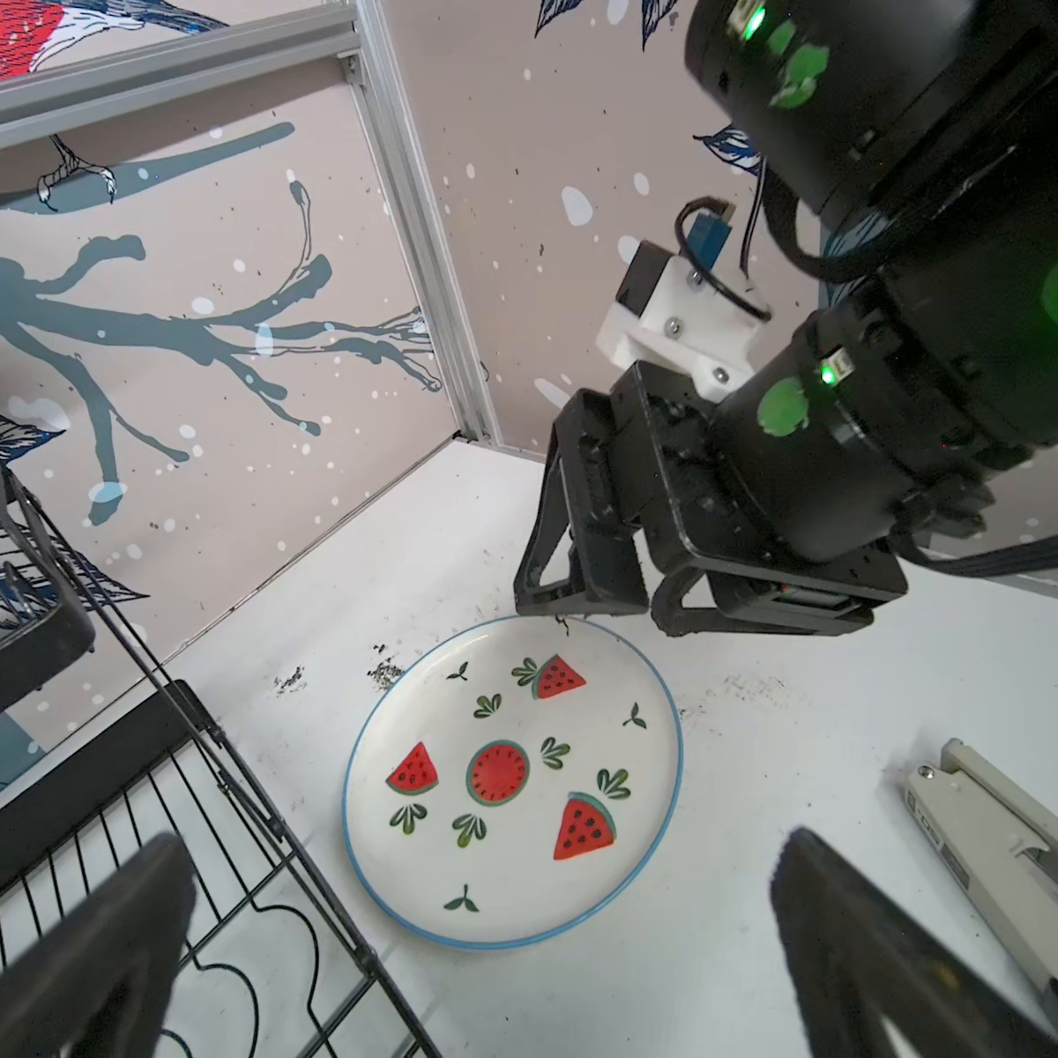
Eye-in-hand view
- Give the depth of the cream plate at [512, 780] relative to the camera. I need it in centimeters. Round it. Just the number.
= 35
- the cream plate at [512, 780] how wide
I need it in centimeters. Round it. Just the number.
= 20
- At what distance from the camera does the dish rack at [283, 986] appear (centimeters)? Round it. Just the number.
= 30
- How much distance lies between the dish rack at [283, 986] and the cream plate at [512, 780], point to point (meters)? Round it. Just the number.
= 0.15
